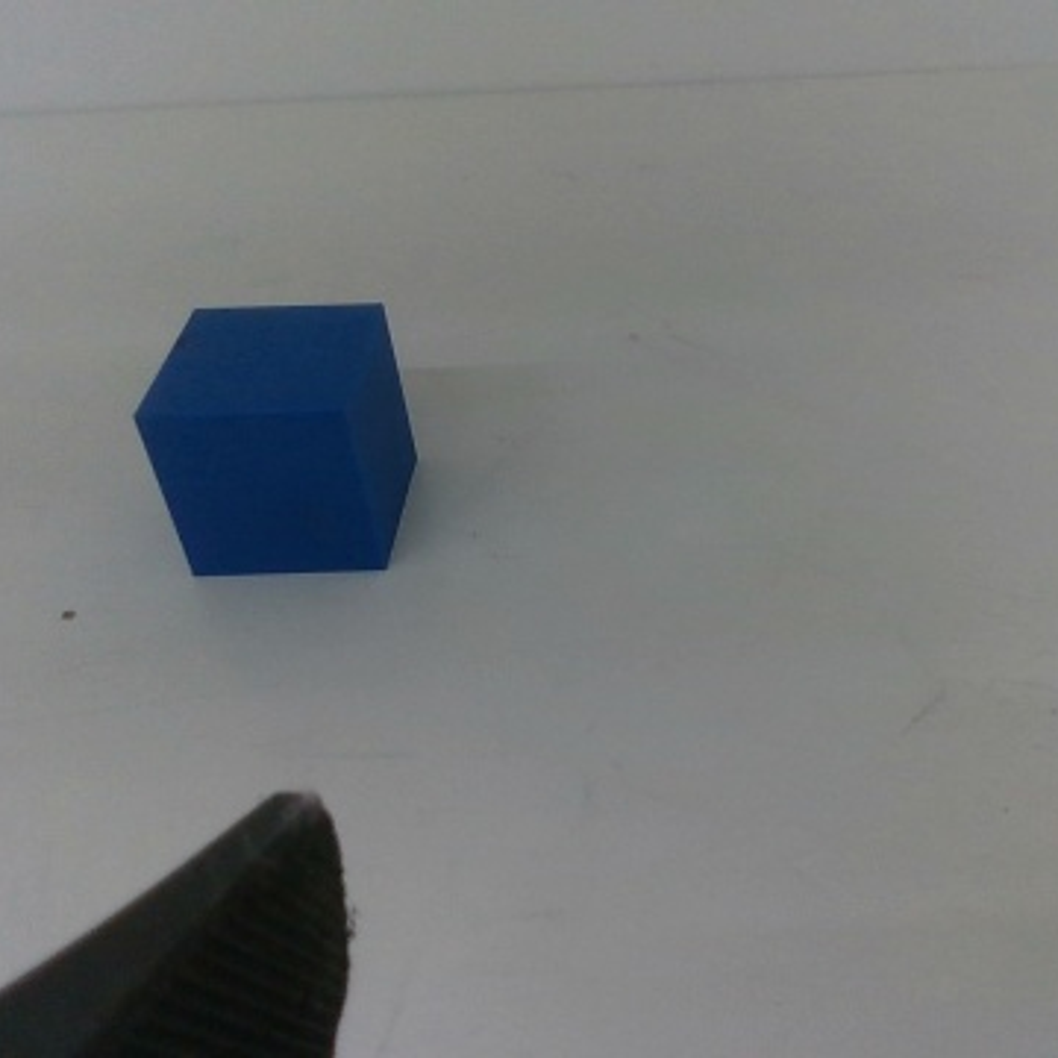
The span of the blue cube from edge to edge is 72 mm.
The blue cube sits 321 mm from the camera.
